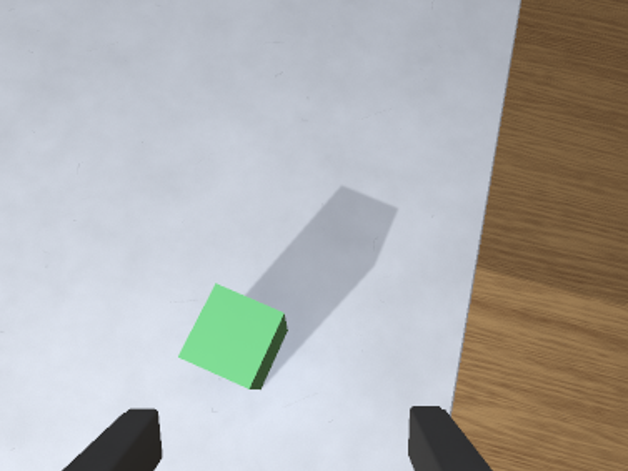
How far back from the lens is the block at pixel <235, 338>? Report lengths in centimeters. Leave out the unit.
21.7
Between the point at <467, 44> and the point at <280, 290>, which is further from where the shot was taken?
point at <467, 44>
Estimate depth: the point at <502, 318>. Report lengths in centimeters. Leave out the unit.
103.2
How far away from the viewer does the point at <199, 230> sit? Report lengths in centimeters. Leave out the unit.
31.3
Taking depth into account, what's the distance between the point at <199, 230> and the block at pixel <235, 338>? Report lengths in centimeters. Leave out the unit.
12.2
What's the distance to the point at <425, 352> from the camera position? Report lengths in centimeters. Leave out the unit.
28.1
